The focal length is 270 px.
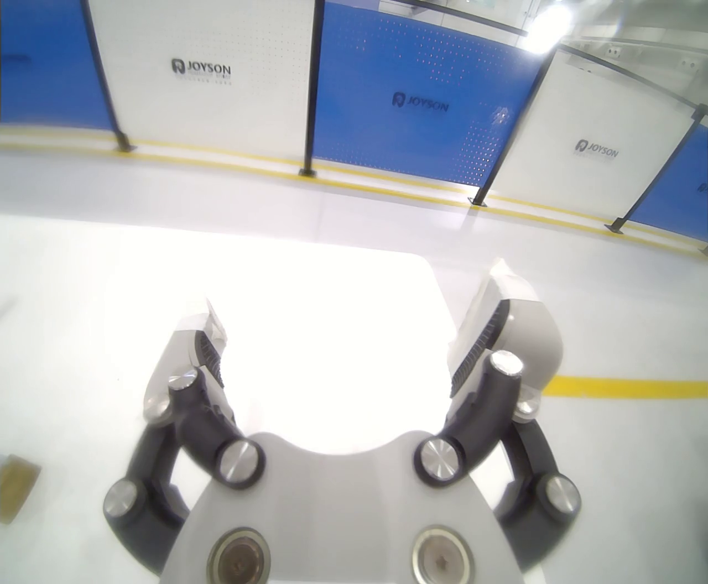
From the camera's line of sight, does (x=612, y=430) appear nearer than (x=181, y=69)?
Yes

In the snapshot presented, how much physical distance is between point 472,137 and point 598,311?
140.7 centimetres

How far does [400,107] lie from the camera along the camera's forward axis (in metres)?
1.784

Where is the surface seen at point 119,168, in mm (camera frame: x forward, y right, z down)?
(1763, -1626, -797)

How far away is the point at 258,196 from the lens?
1.765 m

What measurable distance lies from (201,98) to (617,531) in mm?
2954

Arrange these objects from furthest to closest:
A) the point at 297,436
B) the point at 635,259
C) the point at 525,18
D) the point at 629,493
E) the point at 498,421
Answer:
the point at 635,259 > the point at 525,18 > the point at 629,493 > the point at 297,436 > the point at 498,421

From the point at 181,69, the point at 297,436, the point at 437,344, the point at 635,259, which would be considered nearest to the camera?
the point at 297,436

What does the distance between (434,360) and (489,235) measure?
6.002 feet

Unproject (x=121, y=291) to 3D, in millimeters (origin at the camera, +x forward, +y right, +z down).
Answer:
(330, -296, 11)

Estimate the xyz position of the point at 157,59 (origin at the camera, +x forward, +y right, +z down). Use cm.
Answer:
(159.0, -126.1, -145.0)

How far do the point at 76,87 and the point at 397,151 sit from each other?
7.664ft

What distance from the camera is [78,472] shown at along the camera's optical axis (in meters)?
0.195

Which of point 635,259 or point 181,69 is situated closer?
point 181,69

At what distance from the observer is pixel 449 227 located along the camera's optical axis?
1884 mm

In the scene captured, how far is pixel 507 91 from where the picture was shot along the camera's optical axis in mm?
1694

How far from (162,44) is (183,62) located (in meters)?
0.149

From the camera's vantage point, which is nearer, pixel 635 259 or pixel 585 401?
pixel 585 401

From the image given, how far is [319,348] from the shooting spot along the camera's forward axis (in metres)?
0.319

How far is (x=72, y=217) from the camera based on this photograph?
136.2 cm

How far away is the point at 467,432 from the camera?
6.6 centimetres

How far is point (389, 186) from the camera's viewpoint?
83.92 inches

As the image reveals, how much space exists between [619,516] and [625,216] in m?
2.586
